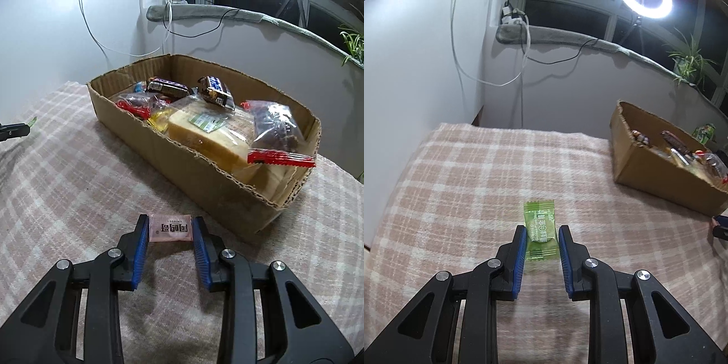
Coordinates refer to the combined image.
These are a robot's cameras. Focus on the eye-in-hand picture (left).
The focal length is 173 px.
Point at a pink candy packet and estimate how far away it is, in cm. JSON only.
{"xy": [170, 231], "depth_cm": 12.7}
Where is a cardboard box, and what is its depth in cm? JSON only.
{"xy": [196, 168], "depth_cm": 10.9}
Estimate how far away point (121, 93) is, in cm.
23.8
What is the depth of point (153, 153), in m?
0.149
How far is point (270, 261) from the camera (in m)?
0.117
